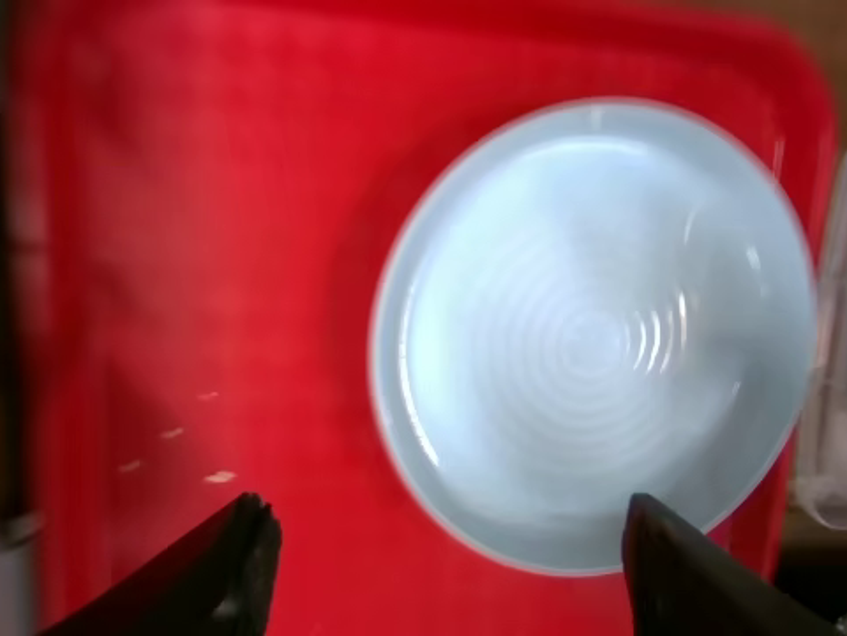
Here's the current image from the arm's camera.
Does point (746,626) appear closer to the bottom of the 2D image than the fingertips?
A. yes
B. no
A.
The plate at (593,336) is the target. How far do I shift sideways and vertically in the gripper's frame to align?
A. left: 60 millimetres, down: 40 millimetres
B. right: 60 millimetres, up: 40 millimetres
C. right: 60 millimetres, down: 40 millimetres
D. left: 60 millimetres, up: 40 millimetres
C.
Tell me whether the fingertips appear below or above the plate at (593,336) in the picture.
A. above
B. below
B.
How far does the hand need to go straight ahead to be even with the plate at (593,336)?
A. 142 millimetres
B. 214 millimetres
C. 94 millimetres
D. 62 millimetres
A.
